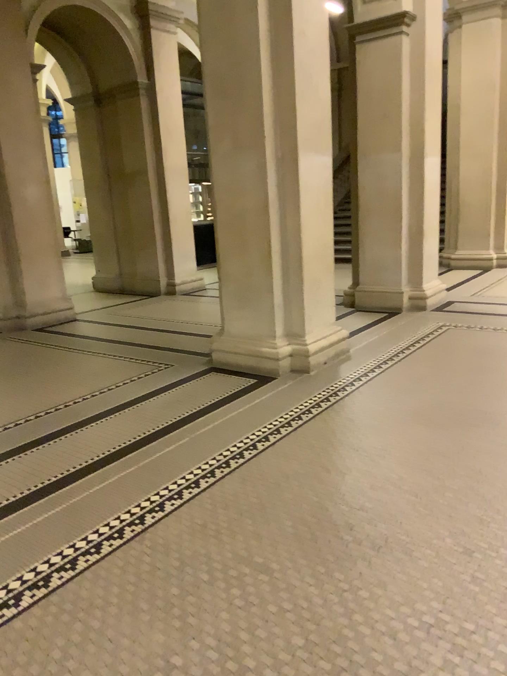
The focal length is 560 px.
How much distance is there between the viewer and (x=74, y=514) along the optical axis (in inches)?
104

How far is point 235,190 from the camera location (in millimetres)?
4488

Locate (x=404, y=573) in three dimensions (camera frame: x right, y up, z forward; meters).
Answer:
(0.57, -0.91, 2.10)

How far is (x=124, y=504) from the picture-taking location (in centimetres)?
271

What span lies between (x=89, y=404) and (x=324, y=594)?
103 inches

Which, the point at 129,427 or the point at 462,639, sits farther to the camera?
the point at 129,427

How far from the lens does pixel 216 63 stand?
4.32 metres

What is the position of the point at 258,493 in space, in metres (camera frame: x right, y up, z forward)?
(0.03, -0.80, 2.73)

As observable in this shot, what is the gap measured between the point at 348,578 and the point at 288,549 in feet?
0.96

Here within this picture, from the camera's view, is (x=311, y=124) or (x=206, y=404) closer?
(x=206, y=404)

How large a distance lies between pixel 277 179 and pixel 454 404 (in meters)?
2.11

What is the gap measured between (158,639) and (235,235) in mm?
3291

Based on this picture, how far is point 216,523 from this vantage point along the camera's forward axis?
250 cm

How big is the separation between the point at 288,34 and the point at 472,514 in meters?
3.52

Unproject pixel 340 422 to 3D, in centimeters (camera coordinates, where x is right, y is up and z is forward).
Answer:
(56, -58, 354)

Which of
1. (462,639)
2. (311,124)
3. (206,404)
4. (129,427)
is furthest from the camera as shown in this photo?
(311,124)

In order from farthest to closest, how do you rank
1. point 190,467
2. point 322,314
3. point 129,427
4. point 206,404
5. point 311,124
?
1. point 322,314
2. point 311,124
3. point 206,404
4. point 129,427
5. point 190,467

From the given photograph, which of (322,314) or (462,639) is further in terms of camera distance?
(322,314)

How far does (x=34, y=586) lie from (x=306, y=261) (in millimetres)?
3114

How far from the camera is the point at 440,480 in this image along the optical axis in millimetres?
2734

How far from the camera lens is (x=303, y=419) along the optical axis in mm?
3623

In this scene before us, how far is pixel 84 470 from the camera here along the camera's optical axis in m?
3.09

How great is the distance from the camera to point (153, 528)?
250cm
